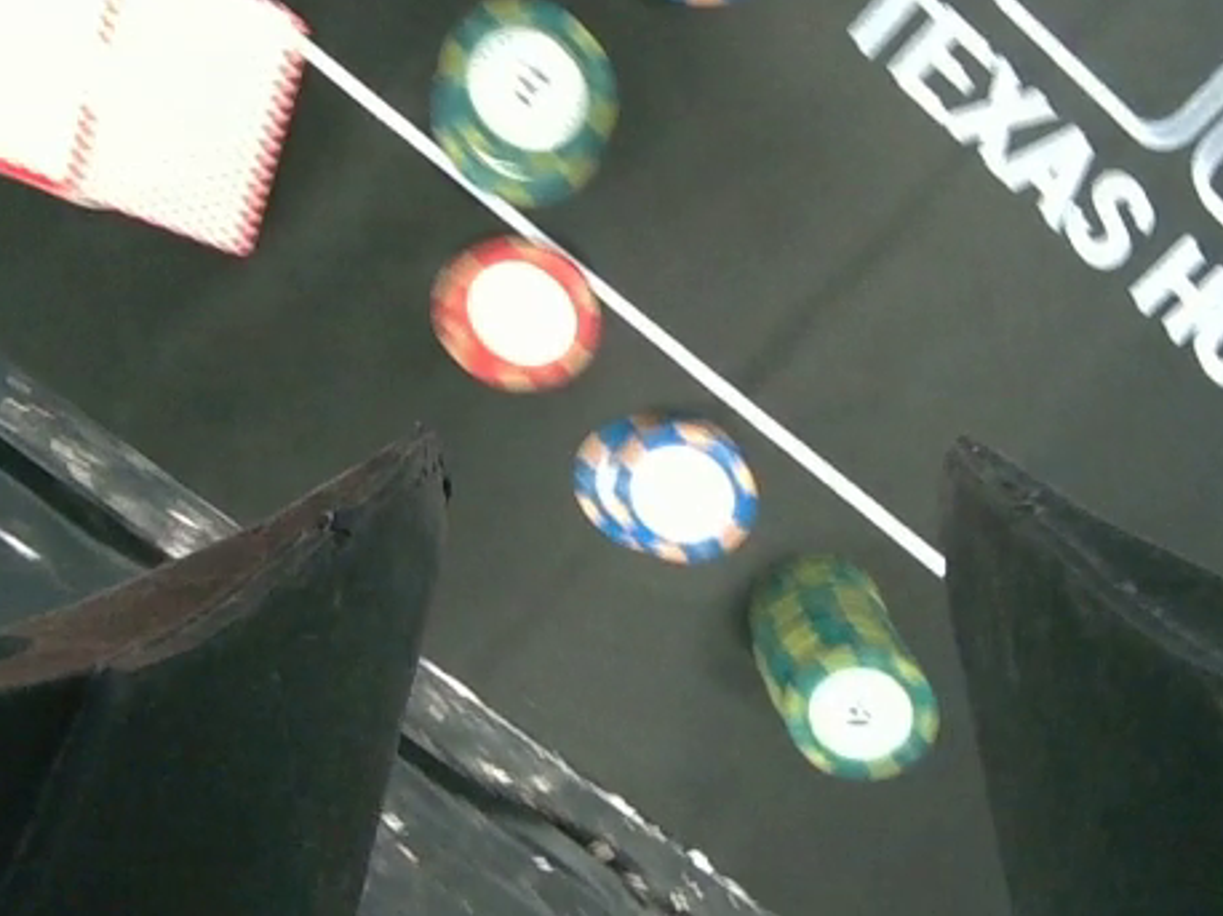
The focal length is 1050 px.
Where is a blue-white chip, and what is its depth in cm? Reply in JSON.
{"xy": [663, 484], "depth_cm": 29.3}
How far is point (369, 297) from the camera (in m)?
0.293
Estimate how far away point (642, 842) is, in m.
0.352
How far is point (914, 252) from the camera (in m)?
0.285
